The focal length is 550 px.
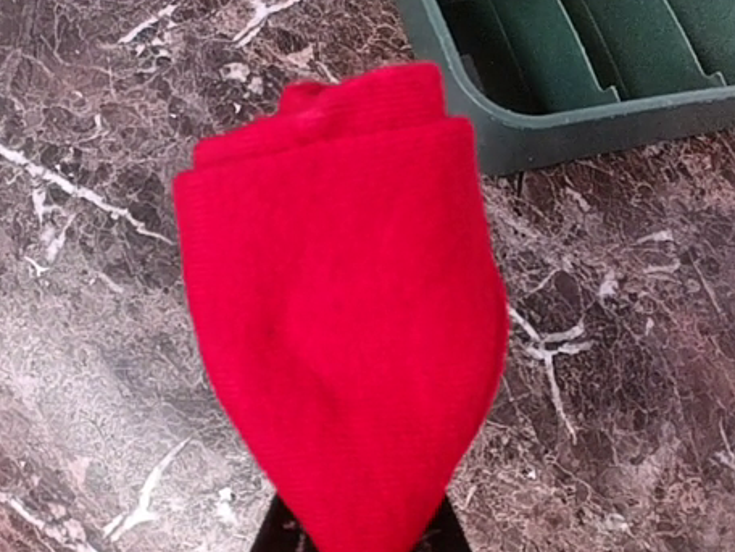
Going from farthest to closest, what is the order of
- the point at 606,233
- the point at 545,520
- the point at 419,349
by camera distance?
the point at 606,233, the point at 545,520, the point at 419,349

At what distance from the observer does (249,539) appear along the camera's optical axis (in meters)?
0.239

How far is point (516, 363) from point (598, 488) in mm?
78

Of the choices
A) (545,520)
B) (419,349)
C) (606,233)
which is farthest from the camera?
(606,233)

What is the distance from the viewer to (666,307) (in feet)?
0.853

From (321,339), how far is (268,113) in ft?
0.788

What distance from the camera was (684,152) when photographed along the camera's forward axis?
275 millimetres

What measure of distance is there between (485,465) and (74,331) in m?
0.215

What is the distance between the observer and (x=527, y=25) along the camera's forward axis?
0.253 metres

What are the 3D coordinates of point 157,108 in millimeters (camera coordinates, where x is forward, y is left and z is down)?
(276, 114, -91)

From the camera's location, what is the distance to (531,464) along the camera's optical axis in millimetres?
247

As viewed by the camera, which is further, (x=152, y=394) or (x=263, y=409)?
(x=152, y=394)

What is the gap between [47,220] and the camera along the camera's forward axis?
26.5 centimetres

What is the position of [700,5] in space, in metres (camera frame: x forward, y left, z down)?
(0.254, -0.192, -0.156)

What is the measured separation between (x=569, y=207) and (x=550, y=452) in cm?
12.3

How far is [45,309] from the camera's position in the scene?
0.257m

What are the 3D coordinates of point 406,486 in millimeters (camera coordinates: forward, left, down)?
(60, -5, 24)

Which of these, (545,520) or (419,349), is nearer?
(419,349)

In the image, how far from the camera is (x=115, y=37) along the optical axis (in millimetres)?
284

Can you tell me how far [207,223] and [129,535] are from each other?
247 mm

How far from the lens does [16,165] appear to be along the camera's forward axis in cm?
27.1

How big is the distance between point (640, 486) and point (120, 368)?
10.61 inches

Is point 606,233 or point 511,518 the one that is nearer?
point 511,518
